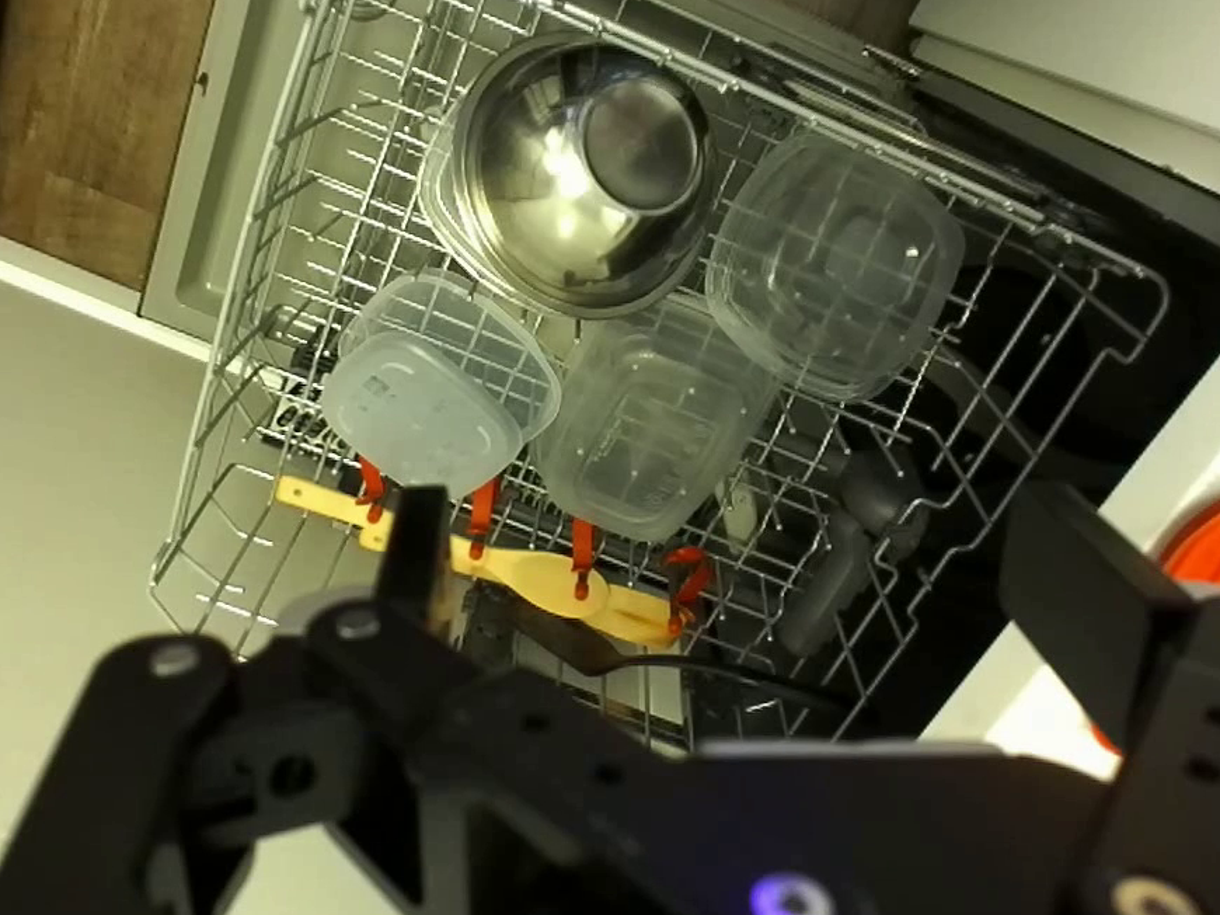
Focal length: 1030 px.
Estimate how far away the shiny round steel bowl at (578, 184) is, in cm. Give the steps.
True size ≈ 17.4 cm
Edges: (452, 139), (709, 216)
Size in pixels = √((709 - 452)² + (216 - 139)²) = 268 px
Depth = focal length · true size / size in pixels = 1030 · 17.4 / 268 = 66.9 cm
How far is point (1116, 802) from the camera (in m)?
0.079
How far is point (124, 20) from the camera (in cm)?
141.9
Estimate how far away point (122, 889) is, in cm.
7.9
